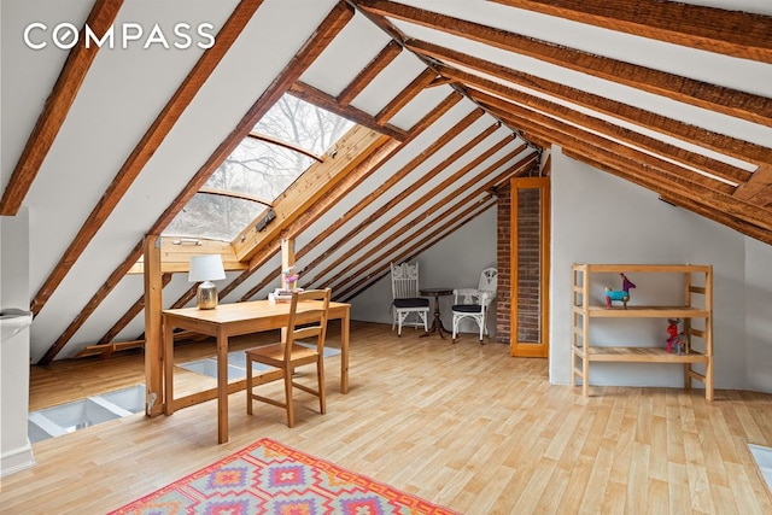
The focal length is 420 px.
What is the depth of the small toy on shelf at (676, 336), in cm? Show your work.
Endpoints: (676, 318), (676, 353)
Actual size ≈ 30.2 cm
Apparent size = 353 − 318 = 35 px
Depth = focal length × actual size ÷ apparent size = 420 × 30.2 ÷ 35 = 362.4 cm
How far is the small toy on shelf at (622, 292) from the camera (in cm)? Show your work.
Endpoints: (631, 281), (607, 307)
Actual size ≈ 31.4 cm
Apparent size = √((631 − 607)² + (307 − 281)²) = 35 px
Depth = focal length × actual size ÷ apparent size = 420 × 31.4 ÷ 35 = 376.8 cm
